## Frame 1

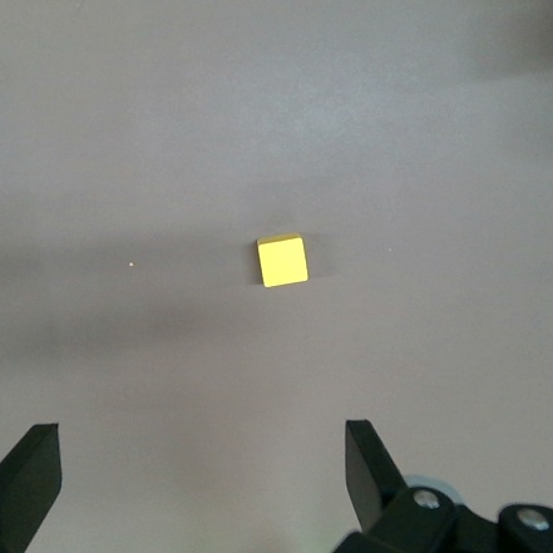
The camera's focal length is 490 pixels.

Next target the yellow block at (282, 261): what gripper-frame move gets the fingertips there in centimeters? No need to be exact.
7 centimeters to the right, 1 centimeter up and 38 centimeters forward.
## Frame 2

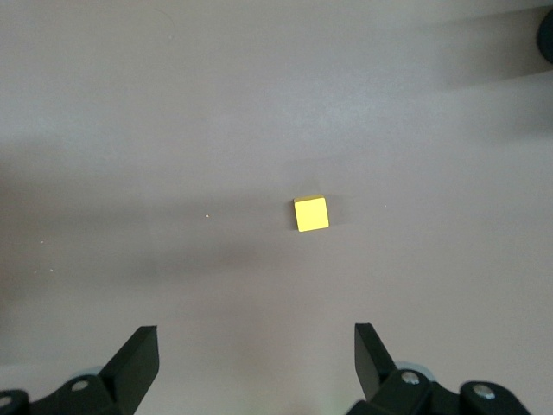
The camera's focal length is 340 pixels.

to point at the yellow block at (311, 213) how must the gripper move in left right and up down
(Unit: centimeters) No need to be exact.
7 centimeters to the right and 1 centimeter up.
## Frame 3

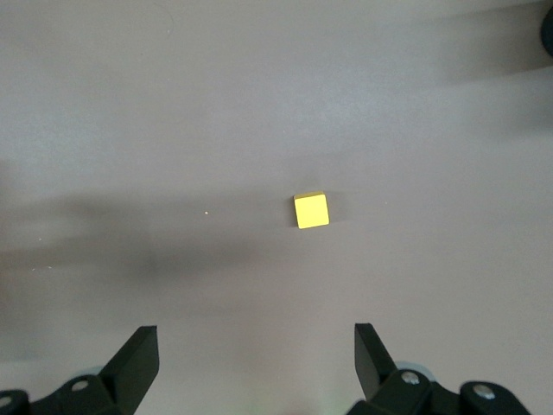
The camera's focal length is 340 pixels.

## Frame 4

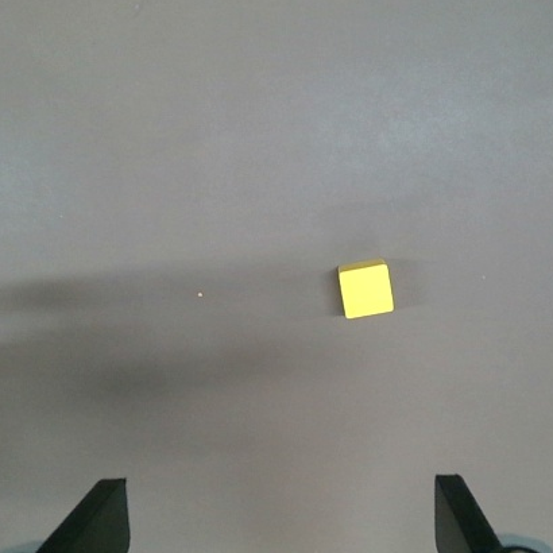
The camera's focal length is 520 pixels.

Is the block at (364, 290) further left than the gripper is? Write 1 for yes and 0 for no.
0
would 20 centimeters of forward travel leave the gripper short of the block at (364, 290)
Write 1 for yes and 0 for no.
1
